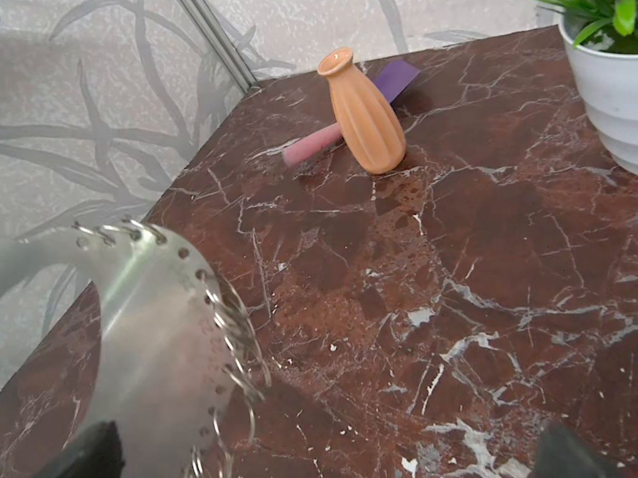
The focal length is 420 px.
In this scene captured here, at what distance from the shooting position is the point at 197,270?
0.158 m

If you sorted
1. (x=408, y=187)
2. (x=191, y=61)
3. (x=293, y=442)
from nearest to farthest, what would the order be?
(x=293, y=442), (x=408, y=187), (x=191, y=61)

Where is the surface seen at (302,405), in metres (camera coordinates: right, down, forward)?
(-0.014, 0.123, 0.349)

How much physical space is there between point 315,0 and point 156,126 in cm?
37.1

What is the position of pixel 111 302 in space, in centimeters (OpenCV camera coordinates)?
(-7.6, 2.1, 15.8)

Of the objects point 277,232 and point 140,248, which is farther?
point 277,232

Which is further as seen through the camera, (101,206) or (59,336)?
(101,206)

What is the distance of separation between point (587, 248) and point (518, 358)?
0.302 feet

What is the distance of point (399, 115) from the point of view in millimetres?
515

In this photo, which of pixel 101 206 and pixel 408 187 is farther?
pixel 101 206

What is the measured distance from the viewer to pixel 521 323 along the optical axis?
0.973 ft

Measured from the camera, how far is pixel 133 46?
29.27 inches

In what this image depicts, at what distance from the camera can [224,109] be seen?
89.1cm

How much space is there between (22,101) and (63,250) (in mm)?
650

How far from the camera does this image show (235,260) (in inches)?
20.19

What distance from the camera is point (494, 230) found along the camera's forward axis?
1.151 feet

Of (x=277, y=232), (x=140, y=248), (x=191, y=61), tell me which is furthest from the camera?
(x=191, y=61)

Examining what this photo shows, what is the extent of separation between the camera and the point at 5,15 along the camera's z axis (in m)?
0.612

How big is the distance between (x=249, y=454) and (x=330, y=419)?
0.242 ft

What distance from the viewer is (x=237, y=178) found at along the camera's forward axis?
0.634 m

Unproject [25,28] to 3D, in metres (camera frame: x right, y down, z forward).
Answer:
(-0.456, -0.307, 0.632)

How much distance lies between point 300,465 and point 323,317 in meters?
0.113

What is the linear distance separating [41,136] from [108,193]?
13.5 centimetres
